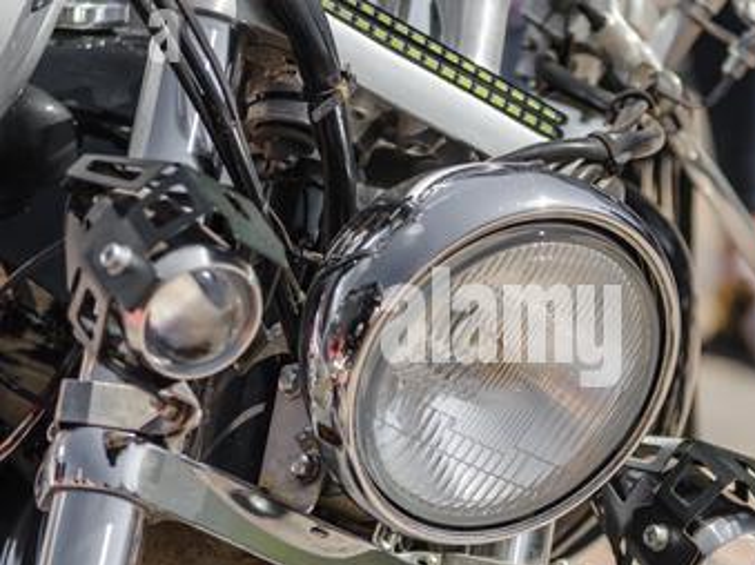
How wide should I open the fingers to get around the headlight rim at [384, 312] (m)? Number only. 0.20
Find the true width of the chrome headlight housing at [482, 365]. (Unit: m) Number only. 0.20
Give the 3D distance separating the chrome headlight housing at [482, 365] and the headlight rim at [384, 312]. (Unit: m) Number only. 0.08
